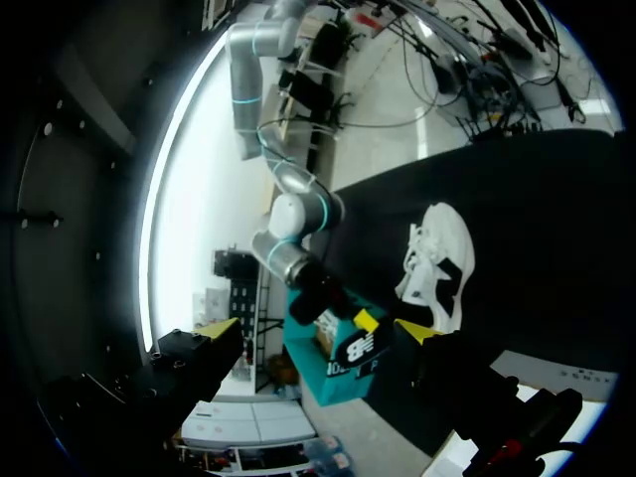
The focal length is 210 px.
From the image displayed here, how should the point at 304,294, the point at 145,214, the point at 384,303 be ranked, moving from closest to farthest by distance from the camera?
1. the point at 304,294
2. the point at 384,303
3. the point at 145,214

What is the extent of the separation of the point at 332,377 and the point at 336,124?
297.0 cm

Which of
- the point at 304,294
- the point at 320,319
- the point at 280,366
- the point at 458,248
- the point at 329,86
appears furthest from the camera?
the point at 329,86

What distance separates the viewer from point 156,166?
2136mm

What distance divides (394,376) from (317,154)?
11.487ft

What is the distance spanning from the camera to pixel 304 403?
2.609 metres

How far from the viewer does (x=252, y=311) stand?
2.837 meters

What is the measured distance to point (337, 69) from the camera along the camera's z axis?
312.1 cm

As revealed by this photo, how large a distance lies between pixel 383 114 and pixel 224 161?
2.374m

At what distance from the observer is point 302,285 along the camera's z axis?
0.422m

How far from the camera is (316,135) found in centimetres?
353.4

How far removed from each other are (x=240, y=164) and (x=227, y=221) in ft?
3.004

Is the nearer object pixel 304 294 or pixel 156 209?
pixel 304 294

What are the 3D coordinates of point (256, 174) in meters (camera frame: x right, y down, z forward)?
(-0.967, -1.094, 3.086)

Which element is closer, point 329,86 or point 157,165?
point 157,165

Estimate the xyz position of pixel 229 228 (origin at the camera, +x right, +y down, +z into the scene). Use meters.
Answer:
(-1.342, -0.237, 2.958)

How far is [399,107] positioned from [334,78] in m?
2.588

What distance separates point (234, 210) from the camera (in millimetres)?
2975

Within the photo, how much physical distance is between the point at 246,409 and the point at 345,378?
305.8 cm

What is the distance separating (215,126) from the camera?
2.725 meters

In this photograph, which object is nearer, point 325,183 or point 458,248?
point 458,248

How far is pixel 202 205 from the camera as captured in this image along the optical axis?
2769mm

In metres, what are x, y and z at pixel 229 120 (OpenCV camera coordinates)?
(-1.471, -2.030, 2.806)
